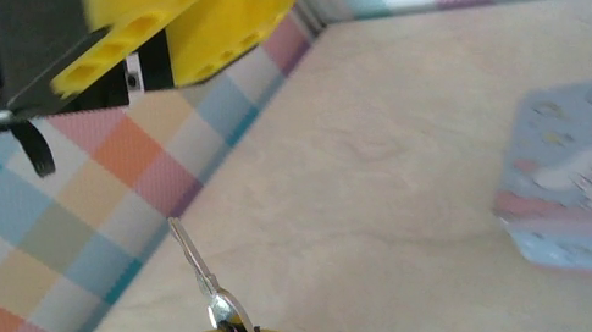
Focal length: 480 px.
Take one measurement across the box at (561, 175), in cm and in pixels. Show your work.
Actual size: about 14.0 cm
Edge pixels: (561, 87), (561, 266)
Apparent size = 266 - 87 = 179 px
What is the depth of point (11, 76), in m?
0.127
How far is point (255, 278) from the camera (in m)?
0.581
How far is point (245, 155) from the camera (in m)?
0.772
